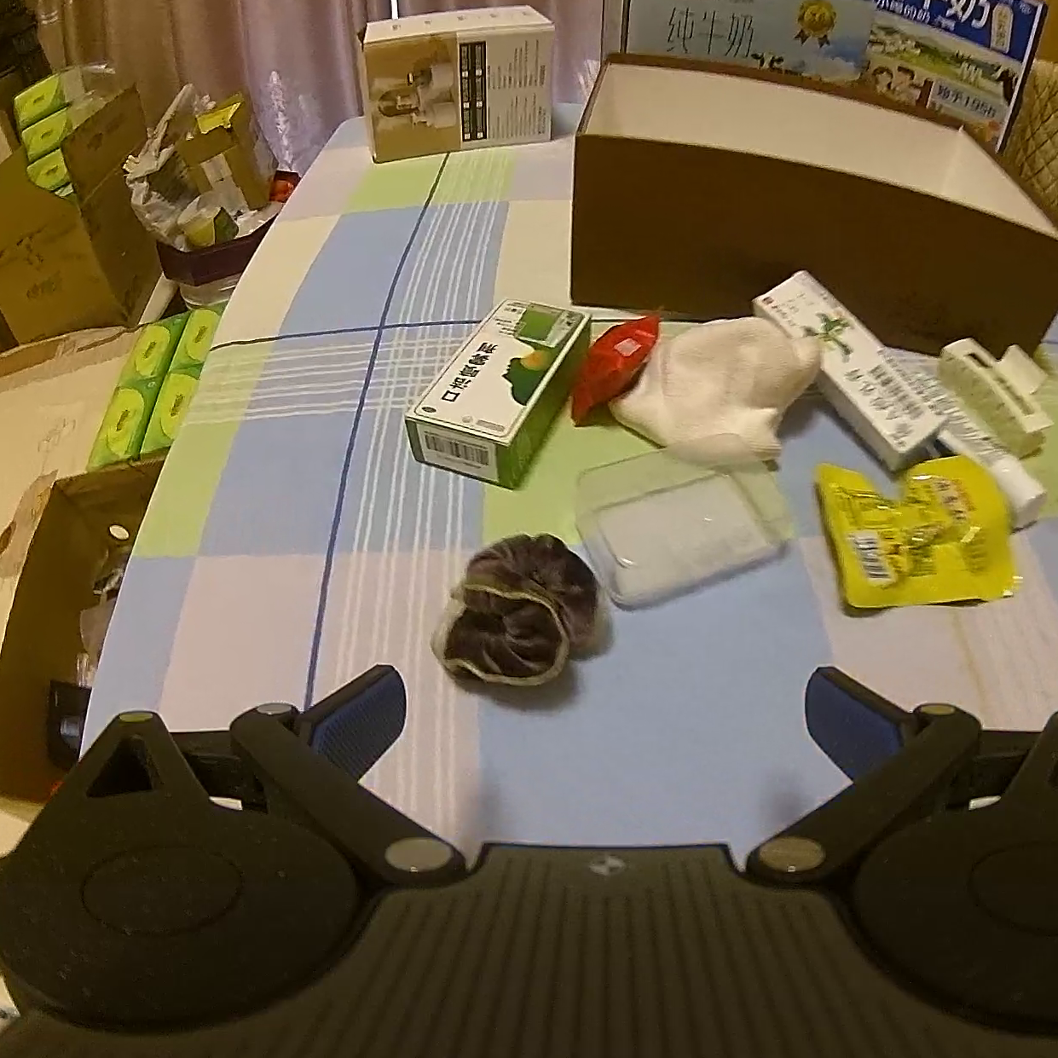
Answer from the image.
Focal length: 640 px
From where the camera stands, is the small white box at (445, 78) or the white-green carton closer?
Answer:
white-green carton
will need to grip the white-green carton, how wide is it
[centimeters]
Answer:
6.2
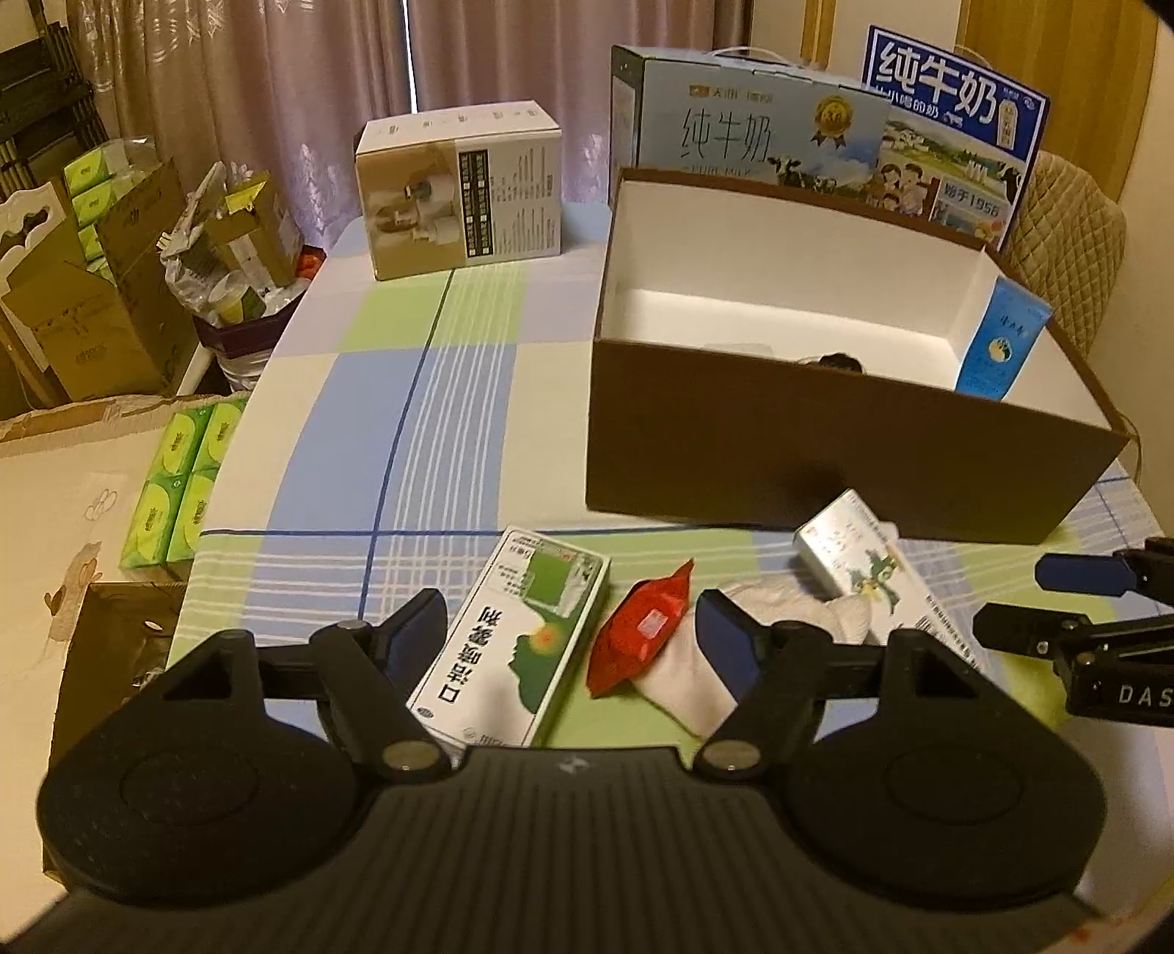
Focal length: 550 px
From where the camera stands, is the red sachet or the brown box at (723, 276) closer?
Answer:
red sachet
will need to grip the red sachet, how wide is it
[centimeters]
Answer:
2.6
